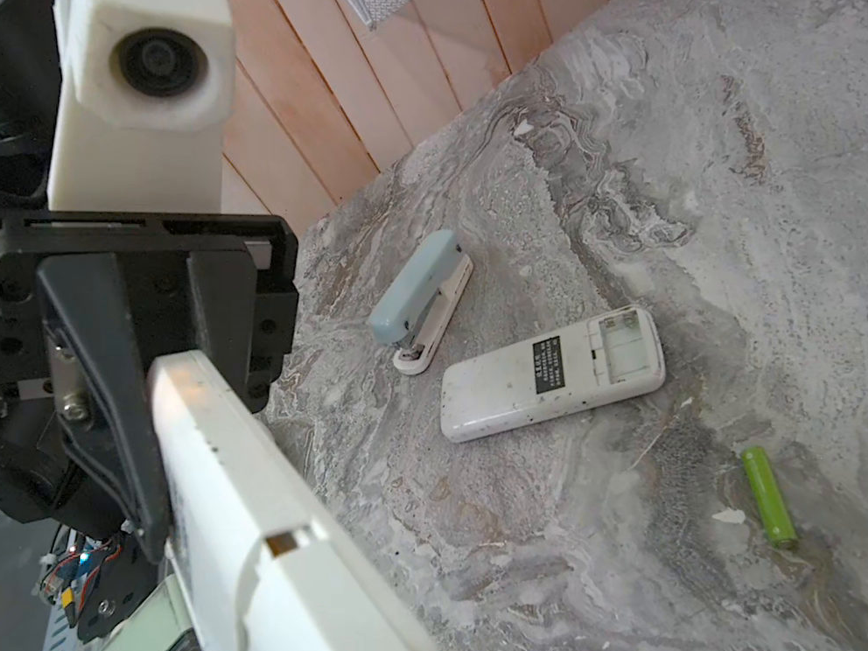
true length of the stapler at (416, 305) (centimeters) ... 9.8
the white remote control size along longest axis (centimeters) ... 13.2
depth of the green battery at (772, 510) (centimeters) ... 25.2
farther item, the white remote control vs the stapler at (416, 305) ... stapler
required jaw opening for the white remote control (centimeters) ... 5.1
